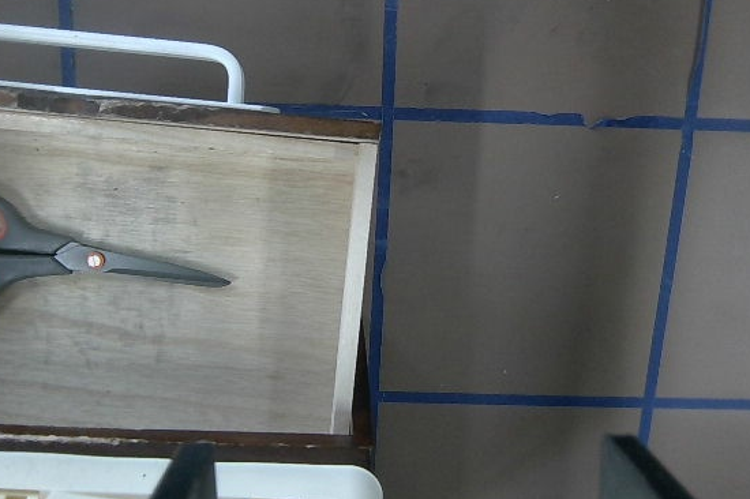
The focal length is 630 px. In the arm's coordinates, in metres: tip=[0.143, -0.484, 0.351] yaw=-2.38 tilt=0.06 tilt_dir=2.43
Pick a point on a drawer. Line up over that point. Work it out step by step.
Drawer: pixel (355, 289)
Where the gripper would land: (369, 226)
Error right in the image ~ -0.012 m
Error up in the image ~ -0.014 m
Image right, in the arm's axes = (cos(yaw), sin(yaw)) = (cos(-2.38), sin(-2.38)) = (-0.724, -0.690)
Image up, in the arm's axes = (-sin(yaw), cos(yaw)) = (0.690, -0.724)
Move = error right * image right + error up * image up = -0.012 * (-0.724, -0.690) + (-0.014) * (0.690, -0.724) = (-0.001, 0.018) m
Goal = tip + move = (0.143, -0.484) + (-0.001, 0.018) = (0.142, -0.466) m
Distance to move = sqrt((-0.001)**2 + 0.018**2) = 0.018 m
Lined up to begin with (within 0.02 m)? 0.018 < 0.02, so yes
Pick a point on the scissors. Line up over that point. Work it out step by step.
Scissors: pixel (38, 261)
Where the gripper would land: (369, 226)
Error right in the image ~ -0.196 m
Error up in the image ~ 0.007 m, after correcting for the viewing angle (in raw pixels, the point is below the landing spot)
Image right, in the arm's axes = (cos(yaw), sin(yaw)) = (cos(-2.38), sin(-2.38)) = (-0.724, -0.690)
Image up, in the arm's axes = (-sin(yaw), cos(yaw)) = (0.690, -0.724)
Move = error right * image right + error up * image up = -0.196 * (-0.724, -0.690) + 0.007 * (0.690, -0.724) = (0.147, 0.130) m
Goal = tip + move = (0.143, -0.484) + (0.147, 0.130) = (0.290, -0.354) m
Distance to move = sqrt(0.147**2 + 0.130**2) = 0.196 m
Lined up to begin with (within 0.02 m)? 0.196 >= 0.02, so no
